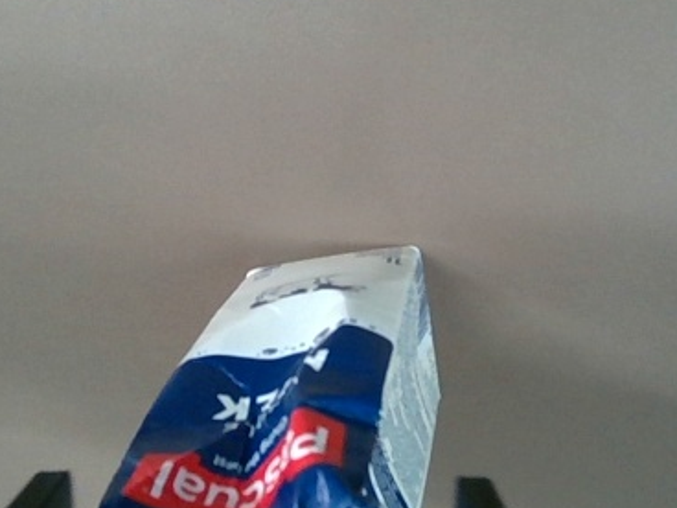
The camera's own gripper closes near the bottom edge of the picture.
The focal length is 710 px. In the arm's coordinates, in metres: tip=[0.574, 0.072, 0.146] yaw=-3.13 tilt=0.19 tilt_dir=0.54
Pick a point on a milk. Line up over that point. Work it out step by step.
Milk: pixel (297, 420)
Where the gripper would land: (345, 307)
Offset right in the picture ≈ 0.008 m, ignoring height (the point only appears left of the landing spot because of the viewpoint)
Offset up in the picture ≈ 0.023 m, ignoring height (the point only appears below the landing spot because of the viewpoint)
Picture right, in the arm's axes = (cos(yaw), sin(yaw)) = (cos(-3.13), sin(-3.13)) = (-1.000, -0.012)
Picture up, in the arm's axes = (-sin(yaw), cos(yaw)) = (0.012, -1.000)
Move = offset right × picture right + offset up × picture up = 0.008 × (-1.000, -0.012) + 0.023 × (0.012, -1.000) = (-0.008, -0.023) m
New position = tip + move = (0.574, 0.072) + (-0.008, -0.023) = (0.566, 0.049) m
Distance to move = √((-0.008)² + (-0.023)²) = 0.024 m
Lined up before moving (within 0.02 m)? 0.024 ≥ 0.02, so no
